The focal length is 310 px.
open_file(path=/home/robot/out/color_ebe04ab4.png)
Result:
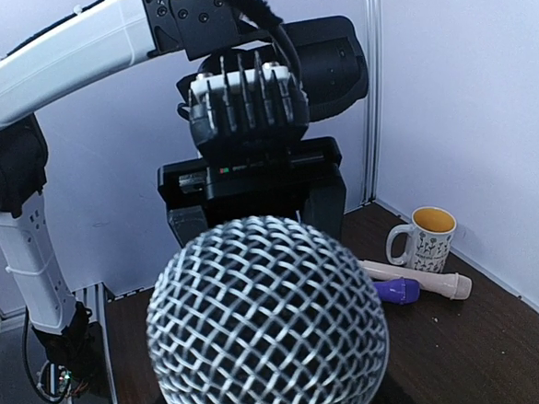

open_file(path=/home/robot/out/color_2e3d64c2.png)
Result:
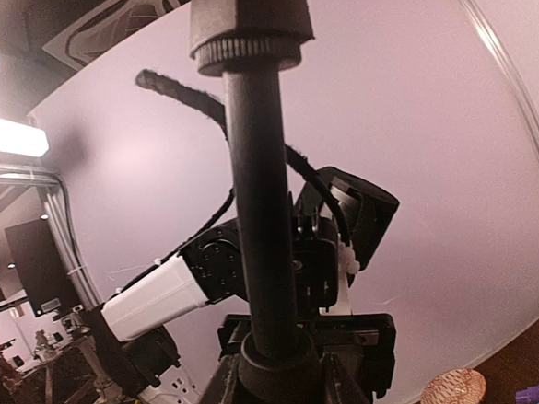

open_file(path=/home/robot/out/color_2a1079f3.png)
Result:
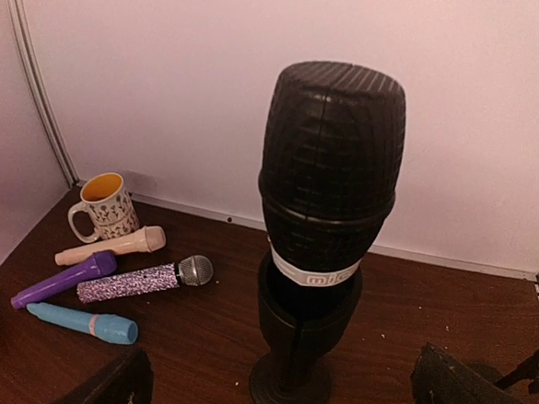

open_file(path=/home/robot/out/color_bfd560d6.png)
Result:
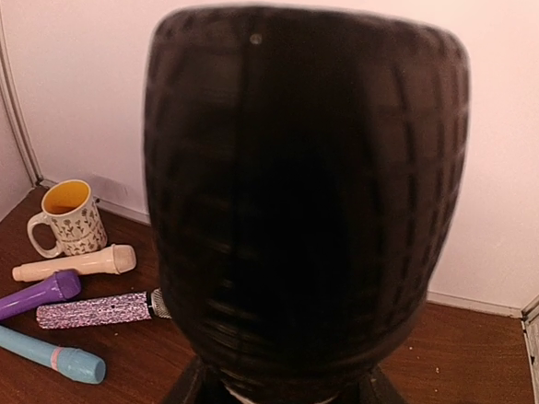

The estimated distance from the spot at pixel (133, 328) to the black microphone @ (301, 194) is 454 millimeters.
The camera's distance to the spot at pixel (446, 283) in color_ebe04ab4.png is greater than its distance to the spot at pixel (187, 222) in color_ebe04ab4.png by 334 millimeters.
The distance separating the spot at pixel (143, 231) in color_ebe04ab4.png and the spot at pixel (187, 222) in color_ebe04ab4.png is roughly 524 millimeters.
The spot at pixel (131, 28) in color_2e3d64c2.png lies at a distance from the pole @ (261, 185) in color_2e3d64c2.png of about 2446 millimeters.
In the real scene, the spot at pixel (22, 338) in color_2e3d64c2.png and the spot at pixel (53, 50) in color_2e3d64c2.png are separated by 3176 millimeters, point to point.
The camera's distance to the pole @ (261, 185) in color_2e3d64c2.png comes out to 61 millimeters.
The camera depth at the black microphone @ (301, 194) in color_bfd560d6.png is 44 millimeters.
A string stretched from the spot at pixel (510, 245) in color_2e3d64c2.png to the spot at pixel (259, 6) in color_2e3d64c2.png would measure 705 millimeters.
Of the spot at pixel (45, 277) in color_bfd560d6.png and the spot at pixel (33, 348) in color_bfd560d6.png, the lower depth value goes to the spot at pixel (33, 348) in color_bfd560d6.png.
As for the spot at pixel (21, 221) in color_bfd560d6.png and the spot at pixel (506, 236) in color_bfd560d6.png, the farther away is the spot at pixel (21, 221) in color_bfd560d6.png.
